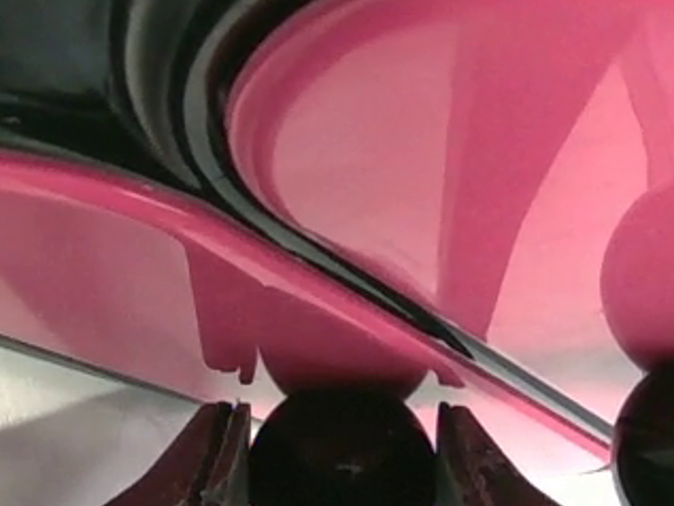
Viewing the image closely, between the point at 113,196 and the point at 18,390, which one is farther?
the point at 18,390

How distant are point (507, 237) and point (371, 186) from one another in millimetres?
15

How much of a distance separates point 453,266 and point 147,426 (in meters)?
0.082

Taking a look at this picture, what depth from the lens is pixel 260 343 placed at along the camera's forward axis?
0.384 ft

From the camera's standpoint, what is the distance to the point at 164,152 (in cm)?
8.0

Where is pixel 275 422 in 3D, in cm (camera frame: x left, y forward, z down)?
(0.9, 12.9, 2.4)

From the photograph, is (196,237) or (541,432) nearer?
(196,237)

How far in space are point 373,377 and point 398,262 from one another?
3.6cm

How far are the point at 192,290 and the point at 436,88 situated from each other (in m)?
0.045

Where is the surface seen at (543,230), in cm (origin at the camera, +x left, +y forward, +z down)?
(-1.9, 8.5, -0.2)

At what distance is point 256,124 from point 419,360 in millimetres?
53

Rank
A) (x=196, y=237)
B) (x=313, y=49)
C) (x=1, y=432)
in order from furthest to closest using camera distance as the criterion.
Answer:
1. (x=1, y=432)
2. (x=196, y=237)
3. (x=313, y=49)

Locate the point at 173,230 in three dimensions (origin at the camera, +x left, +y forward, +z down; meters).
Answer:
(0.016, 0.090, -0.002)

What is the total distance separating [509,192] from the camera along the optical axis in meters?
0.079

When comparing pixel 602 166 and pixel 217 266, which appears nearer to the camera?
pixel 602 166

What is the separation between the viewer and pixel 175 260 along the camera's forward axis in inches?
3.78

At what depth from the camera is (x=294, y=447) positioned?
12.6 cm

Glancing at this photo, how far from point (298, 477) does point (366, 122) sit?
2.68 inches

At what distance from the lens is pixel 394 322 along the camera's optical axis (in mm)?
108

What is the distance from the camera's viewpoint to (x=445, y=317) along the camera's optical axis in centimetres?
10.5

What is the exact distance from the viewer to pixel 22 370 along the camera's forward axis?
0.448 feet

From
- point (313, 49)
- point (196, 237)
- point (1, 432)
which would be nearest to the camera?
point (313, 49)

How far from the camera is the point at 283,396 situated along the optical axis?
137 millimetres
